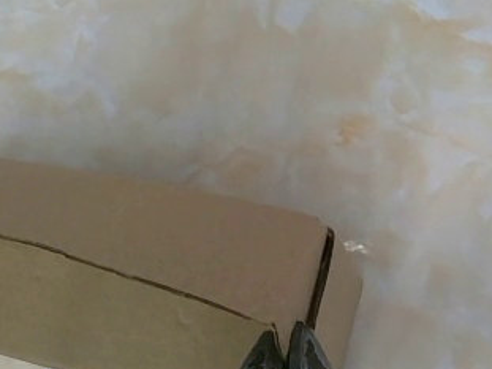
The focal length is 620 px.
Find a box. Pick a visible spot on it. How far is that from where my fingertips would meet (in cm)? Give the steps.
Where the fingertips would meet: pixel (288, 343), depth ≈ 14.9 cm
Box: pixel (90, 312), depth ≈ 17.0 cm
Ahead = object depth - fingertip depth = 17.0 - 14.9 = 2.1 cm
Right of the fingertips ≈ -5.5 cm
Down from the fingertips ≈ -0.5 cm
Total distance = sqrt(ahead^2 + right^2 + down^2) = sqrt(2.1^2 + (-5.5)^2 + (-0.5)^2) = 5.9 cm
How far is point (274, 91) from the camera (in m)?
0.253
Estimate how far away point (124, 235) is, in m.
0.171
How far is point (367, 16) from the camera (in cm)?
24.8
